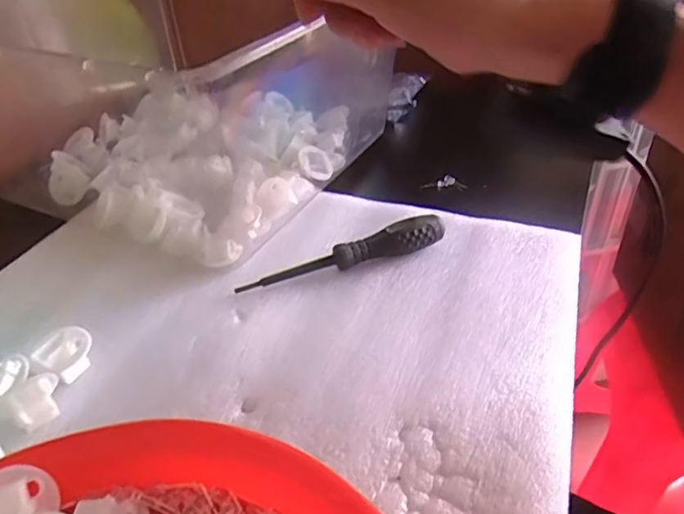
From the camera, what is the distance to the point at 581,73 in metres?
0.248

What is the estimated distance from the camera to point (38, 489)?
0.234 m

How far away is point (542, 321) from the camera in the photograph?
328 millimetres

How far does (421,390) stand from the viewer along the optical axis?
0.291 metres

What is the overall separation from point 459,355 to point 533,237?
13.0 cm

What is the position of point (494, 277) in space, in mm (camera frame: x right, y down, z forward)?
(100, 13, 363)

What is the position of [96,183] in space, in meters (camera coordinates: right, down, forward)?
(-0.201, -0.060, 0.455)

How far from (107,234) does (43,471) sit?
0.208 metres

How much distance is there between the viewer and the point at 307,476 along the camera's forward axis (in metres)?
0.224

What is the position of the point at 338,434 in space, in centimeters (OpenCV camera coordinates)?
(-0.2, 8.7, 27.2)

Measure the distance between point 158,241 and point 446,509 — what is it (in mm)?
262

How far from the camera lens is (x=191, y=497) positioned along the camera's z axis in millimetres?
242

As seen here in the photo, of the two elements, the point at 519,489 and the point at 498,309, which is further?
the point at 498,309

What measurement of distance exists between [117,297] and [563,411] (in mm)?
286

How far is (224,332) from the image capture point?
13.18 inches

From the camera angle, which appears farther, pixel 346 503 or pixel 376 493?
pixel 376 493

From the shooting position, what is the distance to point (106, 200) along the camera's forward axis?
0.425 meters

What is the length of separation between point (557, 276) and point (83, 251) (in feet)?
1.089

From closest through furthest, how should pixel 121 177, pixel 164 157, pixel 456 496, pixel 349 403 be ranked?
pixel 456 496 → pixel 349 403 → pixel 121 177 → pixel 164 157

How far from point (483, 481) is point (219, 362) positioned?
153 mm

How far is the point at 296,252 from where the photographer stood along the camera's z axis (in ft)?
1.302

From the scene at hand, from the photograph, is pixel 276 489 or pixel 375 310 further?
pixel 375 310

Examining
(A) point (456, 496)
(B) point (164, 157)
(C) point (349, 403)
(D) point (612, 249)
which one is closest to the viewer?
(A) point (456, 496)
